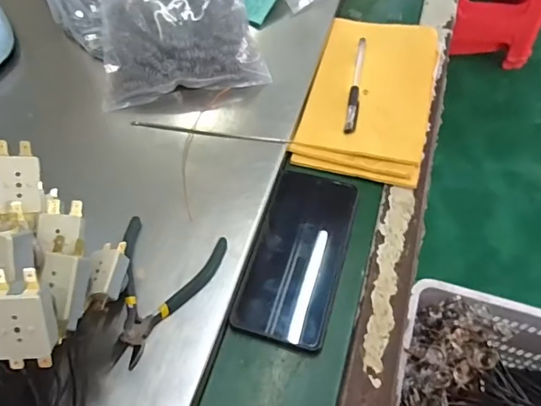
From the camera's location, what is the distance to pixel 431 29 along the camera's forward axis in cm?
55.8

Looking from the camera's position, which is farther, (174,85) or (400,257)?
(174,85)

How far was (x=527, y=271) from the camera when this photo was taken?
4.024 feet

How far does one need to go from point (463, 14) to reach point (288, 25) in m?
1.225

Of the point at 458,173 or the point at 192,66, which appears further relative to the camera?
the point at 458,173

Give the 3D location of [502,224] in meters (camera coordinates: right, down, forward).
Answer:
(0.640, 0.060, 1.300)

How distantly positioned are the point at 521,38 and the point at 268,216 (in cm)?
156.0

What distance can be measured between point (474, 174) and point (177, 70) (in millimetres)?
1121

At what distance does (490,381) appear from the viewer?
0.697 metres

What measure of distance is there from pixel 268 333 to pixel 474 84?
1.508m

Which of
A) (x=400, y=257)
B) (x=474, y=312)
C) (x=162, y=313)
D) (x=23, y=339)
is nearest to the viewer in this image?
(x=23, y=339)

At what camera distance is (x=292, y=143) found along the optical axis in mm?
467

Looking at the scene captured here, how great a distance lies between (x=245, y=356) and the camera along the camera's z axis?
36.9cm

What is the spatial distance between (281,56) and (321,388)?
36.4cm

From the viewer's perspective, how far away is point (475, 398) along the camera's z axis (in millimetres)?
685

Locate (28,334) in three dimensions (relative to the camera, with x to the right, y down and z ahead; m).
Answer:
(-0.124, 0.067, 0.229)

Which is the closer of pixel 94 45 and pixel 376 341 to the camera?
pixel 376 341

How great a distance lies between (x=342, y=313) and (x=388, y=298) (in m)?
0.042

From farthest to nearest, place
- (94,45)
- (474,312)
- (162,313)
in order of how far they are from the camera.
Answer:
(474,312), (94,45), (162,313)

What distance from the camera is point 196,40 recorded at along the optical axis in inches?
18.68

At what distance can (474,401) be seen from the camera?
68.5cm

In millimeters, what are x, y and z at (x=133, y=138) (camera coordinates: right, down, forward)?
(-142, -67, 466)

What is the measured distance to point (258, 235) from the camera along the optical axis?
0.412m
